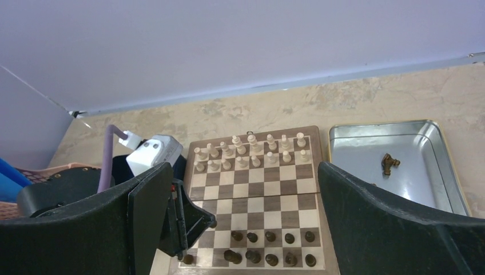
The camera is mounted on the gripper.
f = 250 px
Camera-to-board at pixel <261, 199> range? That's 45.9 centimeters.
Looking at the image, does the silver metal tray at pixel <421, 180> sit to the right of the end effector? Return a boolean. True
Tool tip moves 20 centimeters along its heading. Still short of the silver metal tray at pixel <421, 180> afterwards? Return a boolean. False
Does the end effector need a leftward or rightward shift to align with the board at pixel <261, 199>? Going by the photo, right.
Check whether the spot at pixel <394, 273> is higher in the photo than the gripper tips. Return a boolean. False.
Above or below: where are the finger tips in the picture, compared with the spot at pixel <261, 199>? In the picture, the finger tips are above the spot at pixel <261, 199>.
